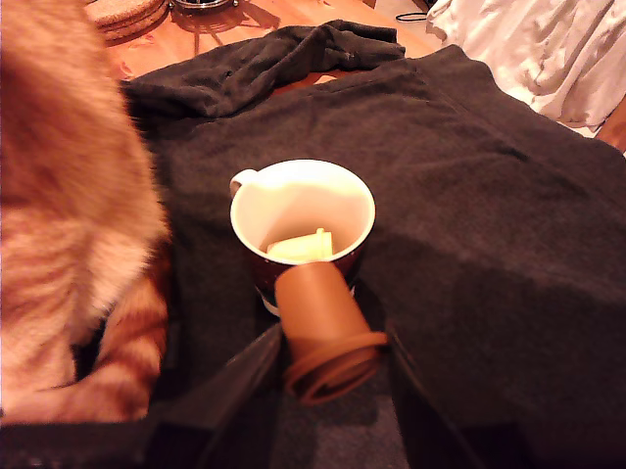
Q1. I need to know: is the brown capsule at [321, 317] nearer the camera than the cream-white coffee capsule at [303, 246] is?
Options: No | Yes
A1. Yes

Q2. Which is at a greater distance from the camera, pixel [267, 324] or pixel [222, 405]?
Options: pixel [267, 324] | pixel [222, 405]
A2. pixel [267, 324]

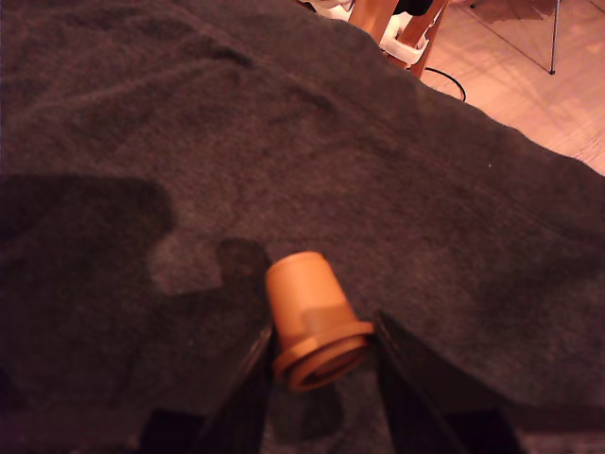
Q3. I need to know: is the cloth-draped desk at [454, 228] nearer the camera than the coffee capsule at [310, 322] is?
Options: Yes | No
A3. No

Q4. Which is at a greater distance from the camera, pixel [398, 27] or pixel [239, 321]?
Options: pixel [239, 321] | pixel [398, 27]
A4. pixel [398, 27]

